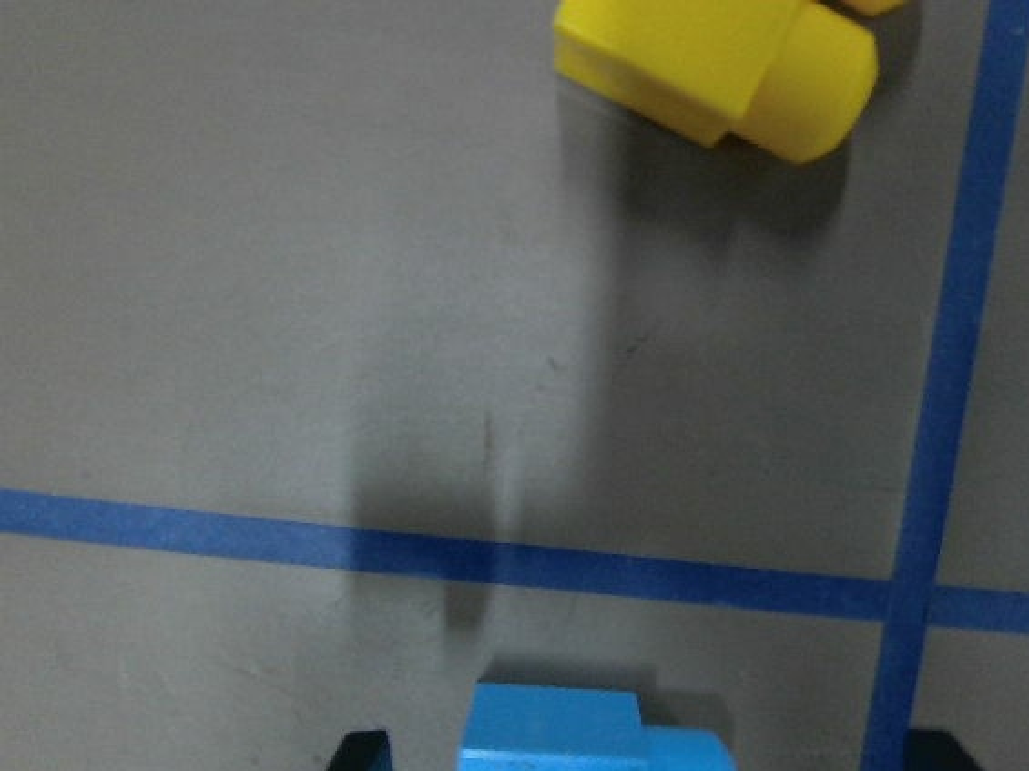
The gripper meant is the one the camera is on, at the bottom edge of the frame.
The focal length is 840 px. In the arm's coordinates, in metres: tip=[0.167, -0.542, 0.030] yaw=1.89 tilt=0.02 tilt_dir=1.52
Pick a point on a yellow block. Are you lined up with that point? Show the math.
Yellow block: pixel (778, 73)
Going straight down, the gripper lands at: (639, 669)
Error right in the picture ~ 0.025 m
Error up in the picture ~ 0.122 m
Picture right, in the arm's axes = (cos(yaw), sin(yaw)) = (cos(1.89), sin(1.89)) = (-0.314, 0.949)
Picture up, in the arm's axes = (-sin(yaw), cos(yaw)) = (-0.949, -0.314)
Move = error right * picture right + error up * picture up = 0.025 * (-0.314, 0.949) + 0.122 * (-0.949, -0.314) = (-0.124, -0.015) m
New position = tip + move = (0.167, -0.542) + (-0.124, -0.015) = (0.043, -0.557) m
Distance to move = sqrt((-0.124)**2 + (-0.015)**2) = 0.125 m
Lined up (within 0.02 m)? 0.125 >= 0.02, so no
